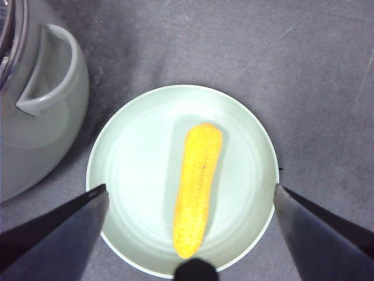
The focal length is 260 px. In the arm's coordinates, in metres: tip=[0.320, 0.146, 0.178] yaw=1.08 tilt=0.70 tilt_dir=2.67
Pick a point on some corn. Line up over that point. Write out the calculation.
Corn: at (198, 187)
Spot straight below the gripper: (191, 208)
Offset right in the picture ≈ 0.006 m
Offset up in the picture ≈ 0.020 m
Picture right, in the arm's axes = (cos(yaw), sin(yaw)) = (cos(1.08), sin(1.08)) = (0.471, 0.882)
Picture up, in the arm's axes = (-sin(yaw), cos(yaw)) = (-0.882, 0.471)
Move = offset right * picture right + offset up * picture up = 0.006 * (0.471, 0.882) + 0.020 * (-0.882, 0.471) = (-0.015, 0.015) m
Goal = tip + move = (0.320, 0.146) + (-0.015, 0.015) = (0.305, 0.161) m
Distance to move = sqrt((-0.015)^2 + 0.015^2) = 0.021 m
Lined up before the move (within 0.02 m)? 0.021 >= 0.02, so no
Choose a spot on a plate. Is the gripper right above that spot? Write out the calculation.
Plate: at (135, 147)
Spot straight below the gripper: (191, 208)
Offset right in the picture ≈ -0.066 m
Offset up in the picture ≈ 0.070 m
Picture right, in the arm's axes = (cos(yaw), sin(yaw)) = (cos(1.08), sin(1.08)) = (0.471, 0.882)
Picture up, in the arm's axes = (-sin(yaw), cos(yaw)) = (-0.882, 0.471)
Move = offset right * picture right + offset up * picture up = -0.066 * (0.471, 0.882) + 0.070 * (-0.882, 0.471) = (-0.093, -0.025) m
Goal = tip + move = (0.320, 0.146) + (-0.093, -0.025) = (0.227, 0.121) m
Distance to move = sqrt((-0.093)^2 + (-0.025)^2) = 0.096 m
Lined up (within 0.02 m)? 0.096 >= 0.02, so no
